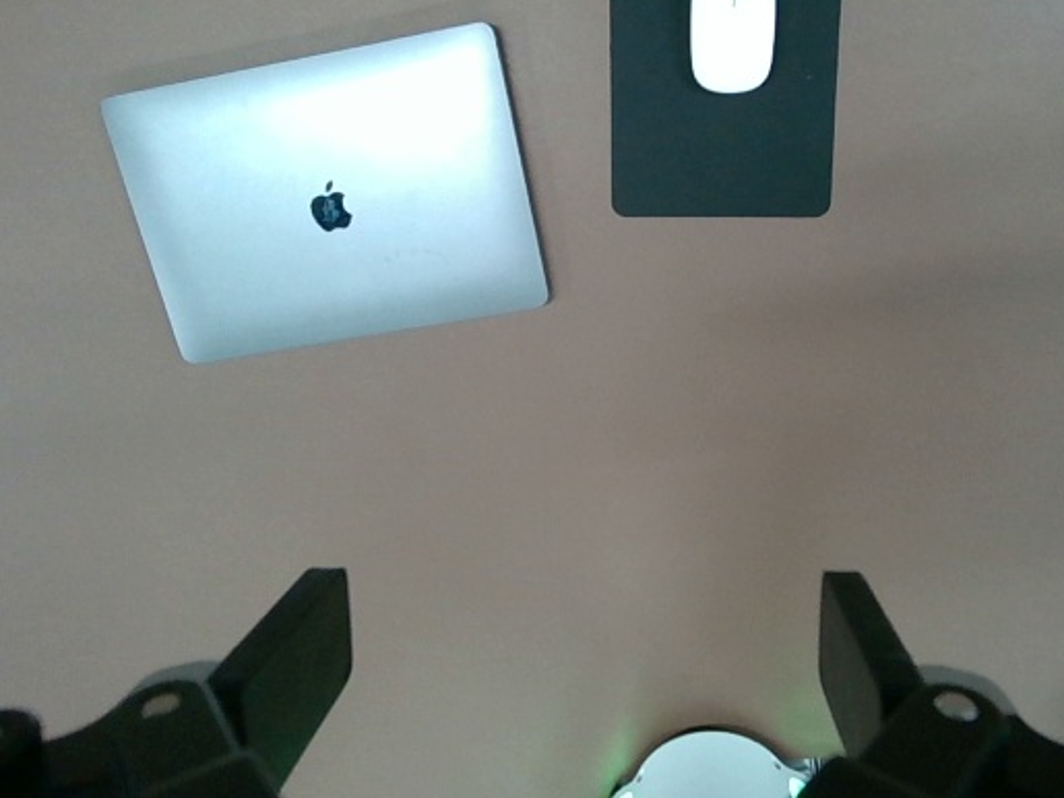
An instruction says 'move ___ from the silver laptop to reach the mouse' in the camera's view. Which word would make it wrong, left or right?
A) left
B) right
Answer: A
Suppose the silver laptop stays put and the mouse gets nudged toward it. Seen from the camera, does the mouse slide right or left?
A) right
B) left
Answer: B
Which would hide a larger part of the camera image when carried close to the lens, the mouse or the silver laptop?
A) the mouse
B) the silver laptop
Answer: B
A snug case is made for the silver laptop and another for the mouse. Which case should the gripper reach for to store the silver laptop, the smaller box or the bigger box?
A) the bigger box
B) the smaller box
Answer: A
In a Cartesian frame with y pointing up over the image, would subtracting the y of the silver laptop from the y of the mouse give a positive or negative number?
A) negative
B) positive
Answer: B
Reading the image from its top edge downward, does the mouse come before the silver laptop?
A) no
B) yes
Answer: B
